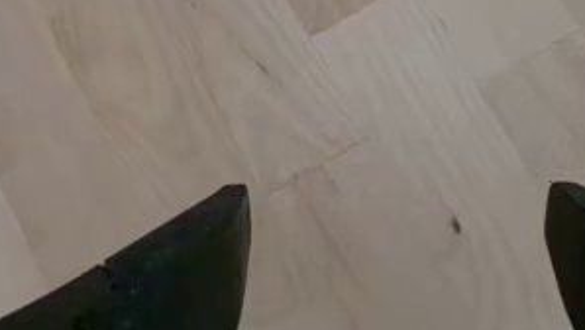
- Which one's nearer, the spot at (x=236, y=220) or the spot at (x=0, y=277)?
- the spot at (x=236, y=220)
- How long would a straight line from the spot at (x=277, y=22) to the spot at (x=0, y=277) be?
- about 6.0 in
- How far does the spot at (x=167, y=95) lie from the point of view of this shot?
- about 10.3 in
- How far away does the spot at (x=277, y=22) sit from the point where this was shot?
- about 10.1 in
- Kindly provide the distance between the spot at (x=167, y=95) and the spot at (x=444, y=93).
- about 4.4 in
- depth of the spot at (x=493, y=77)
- about 9.6 in
